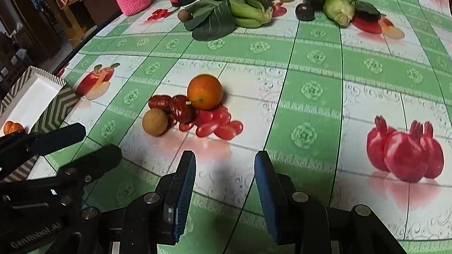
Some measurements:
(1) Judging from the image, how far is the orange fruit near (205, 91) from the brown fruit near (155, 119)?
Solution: 5.1 cm
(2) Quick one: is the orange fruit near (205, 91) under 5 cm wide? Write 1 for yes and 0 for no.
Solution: 1
